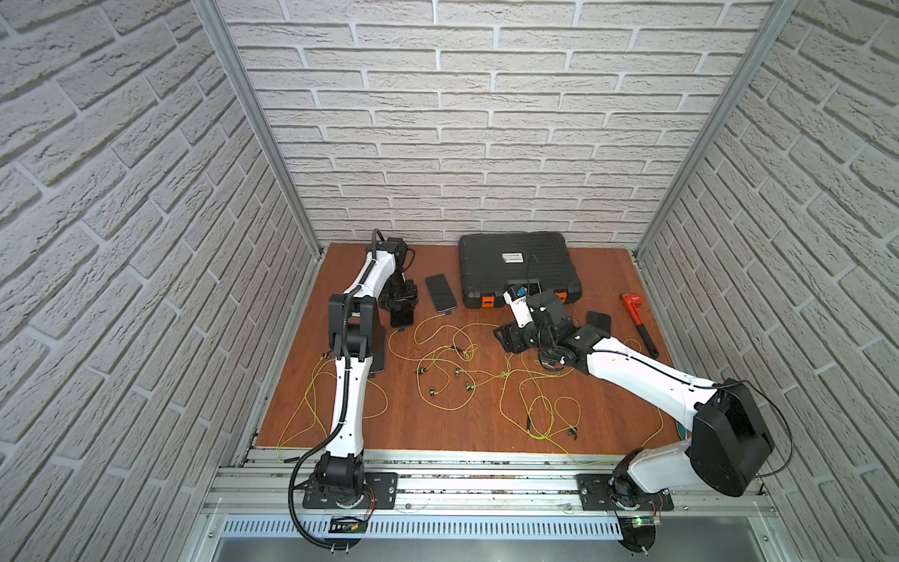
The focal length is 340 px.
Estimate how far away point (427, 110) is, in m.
0.889
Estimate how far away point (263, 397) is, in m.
0.948
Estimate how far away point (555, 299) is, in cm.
64.7
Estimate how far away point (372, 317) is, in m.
0.666
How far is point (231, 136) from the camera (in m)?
0.805
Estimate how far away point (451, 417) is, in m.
0.864
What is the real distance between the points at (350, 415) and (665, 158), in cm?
108.4
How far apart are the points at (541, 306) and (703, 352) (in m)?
0.616
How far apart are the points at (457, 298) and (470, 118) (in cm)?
52.6
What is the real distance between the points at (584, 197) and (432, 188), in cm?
49.4
